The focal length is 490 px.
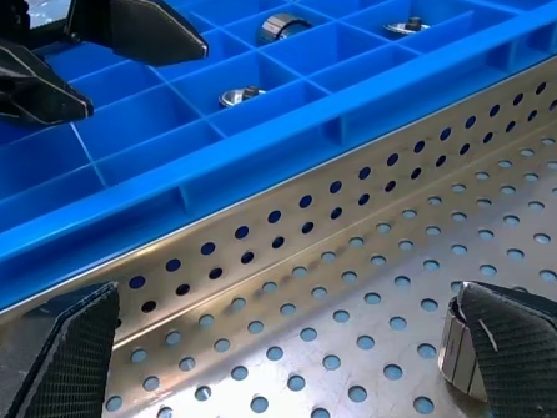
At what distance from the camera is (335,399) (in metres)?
0.157

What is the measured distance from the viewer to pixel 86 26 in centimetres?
22.6

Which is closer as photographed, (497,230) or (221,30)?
(497,230)

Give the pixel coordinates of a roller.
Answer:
(453, 345)

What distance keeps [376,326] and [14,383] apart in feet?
0.459

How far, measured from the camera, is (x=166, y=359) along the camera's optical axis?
0.569 ft

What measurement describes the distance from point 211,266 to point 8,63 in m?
0.100

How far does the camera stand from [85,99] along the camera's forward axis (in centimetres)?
15.7

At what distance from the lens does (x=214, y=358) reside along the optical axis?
0.174m

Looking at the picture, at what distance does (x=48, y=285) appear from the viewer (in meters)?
0.156

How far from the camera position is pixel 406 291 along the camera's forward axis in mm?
190

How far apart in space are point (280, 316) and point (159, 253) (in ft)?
0.170

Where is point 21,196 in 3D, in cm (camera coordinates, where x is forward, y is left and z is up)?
(19.3, 10.6, 0.5)

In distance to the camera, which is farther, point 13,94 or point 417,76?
point 417,76

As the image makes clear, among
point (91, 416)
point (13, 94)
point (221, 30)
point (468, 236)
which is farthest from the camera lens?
point (221, 30)

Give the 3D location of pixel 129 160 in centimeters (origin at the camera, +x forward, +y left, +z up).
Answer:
(20.7, 6.4, 2.1)

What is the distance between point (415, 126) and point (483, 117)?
0.139 ft

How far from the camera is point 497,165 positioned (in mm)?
243
